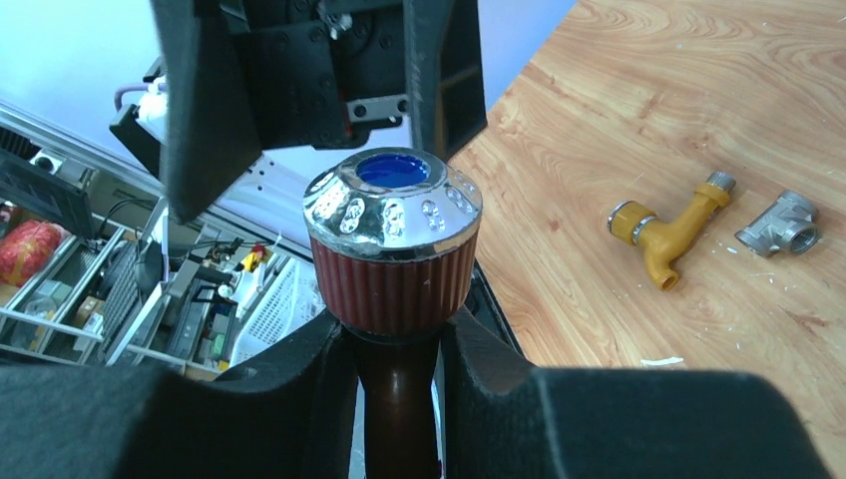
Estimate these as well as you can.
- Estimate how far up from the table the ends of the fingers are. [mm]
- 289 mm
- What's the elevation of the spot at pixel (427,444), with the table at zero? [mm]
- 287 mm
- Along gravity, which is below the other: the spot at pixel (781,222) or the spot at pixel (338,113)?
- the spot at pixel (781,222)
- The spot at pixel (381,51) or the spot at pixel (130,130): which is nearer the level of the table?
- the spot at pixel (381,51)
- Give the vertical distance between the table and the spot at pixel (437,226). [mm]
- 321 mm
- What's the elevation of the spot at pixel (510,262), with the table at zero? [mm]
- 0 mm
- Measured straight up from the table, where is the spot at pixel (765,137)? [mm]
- 0 mm
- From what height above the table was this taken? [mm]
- 360 mm
